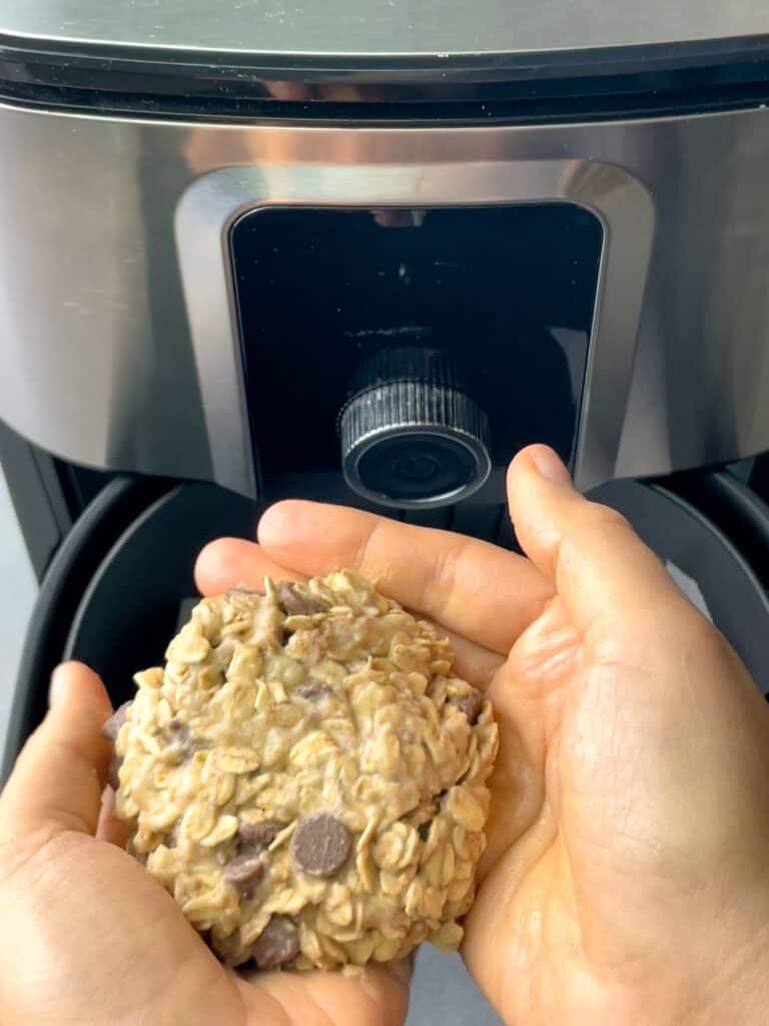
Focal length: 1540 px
Operator: Does the raw oatmeal cookie measure wider than 20 cm across? Return a boolean.
Robot: False
Operator: How wide is the chocolate chip at pixel 321,846, for grasping purposes (cm)? Just the number.
Robot: 1.4
Operator: Length of the straight line joining the raw oatmeal cookie at pixel 307,775 and the chocolate chip at pixel 321,846 (cm)? Just the number.
Robot: 1.8
